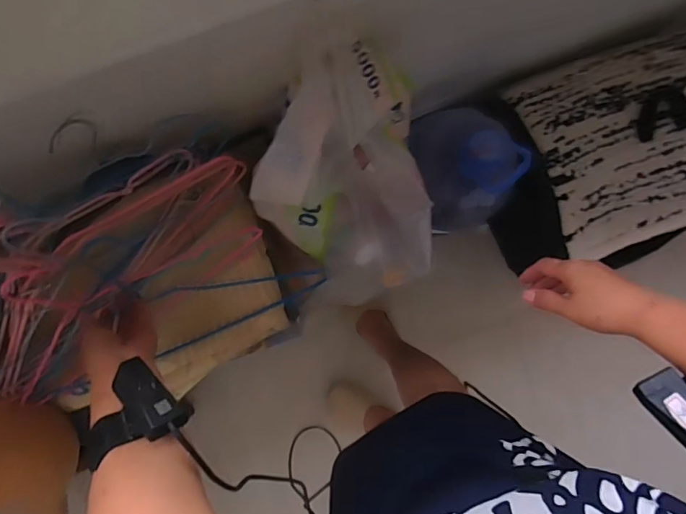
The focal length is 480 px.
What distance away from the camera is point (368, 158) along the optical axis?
55.9 cm

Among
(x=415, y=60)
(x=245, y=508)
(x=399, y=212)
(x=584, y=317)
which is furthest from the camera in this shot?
(x=245, y=508)

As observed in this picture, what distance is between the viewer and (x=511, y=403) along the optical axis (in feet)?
4.03

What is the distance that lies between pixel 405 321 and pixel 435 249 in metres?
0.21

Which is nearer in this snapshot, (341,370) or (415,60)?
(415,60)

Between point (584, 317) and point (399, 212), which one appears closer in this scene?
point (584, 317)

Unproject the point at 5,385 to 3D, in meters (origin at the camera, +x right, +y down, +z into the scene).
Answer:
(-0.429, 0.163, 0.612)

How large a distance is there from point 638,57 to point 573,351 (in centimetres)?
66.6

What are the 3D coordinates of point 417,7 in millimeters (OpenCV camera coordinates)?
(143, -481, 923)

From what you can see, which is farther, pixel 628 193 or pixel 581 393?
pixel 581 393

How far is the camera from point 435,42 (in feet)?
3.13

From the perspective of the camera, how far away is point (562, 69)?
0.95m

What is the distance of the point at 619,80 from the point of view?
3.060 ft

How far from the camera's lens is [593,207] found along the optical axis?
3.029 ft

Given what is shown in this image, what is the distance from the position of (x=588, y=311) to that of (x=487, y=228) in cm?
81.5

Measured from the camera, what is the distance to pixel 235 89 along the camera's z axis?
24.22 inches

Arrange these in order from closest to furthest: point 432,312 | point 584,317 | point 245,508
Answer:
point 584,317
point 245,508
point 432,312

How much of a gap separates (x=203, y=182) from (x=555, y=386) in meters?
1.00

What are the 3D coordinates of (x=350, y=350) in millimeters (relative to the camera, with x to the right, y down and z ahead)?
(18, 230, 1174)

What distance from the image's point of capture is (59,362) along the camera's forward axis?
658 millimetres

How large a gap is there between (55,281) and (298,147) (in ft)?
1.02

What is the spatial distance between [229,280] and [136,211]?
0.479 ft

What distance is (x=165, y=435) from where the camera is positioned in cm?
38.7
